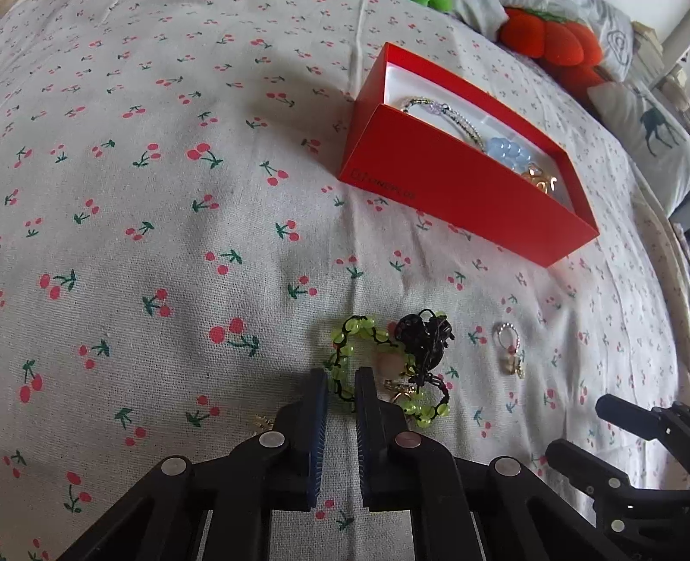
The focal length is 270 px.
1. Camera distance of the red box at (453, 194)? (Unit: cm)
17.1
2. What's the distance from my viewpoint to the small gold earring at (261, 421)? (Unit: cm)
10.5
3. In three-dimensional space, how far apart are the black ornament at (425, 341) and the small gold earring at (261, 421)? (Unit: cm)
7.4
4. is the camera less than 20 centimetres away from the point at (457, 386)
Yes
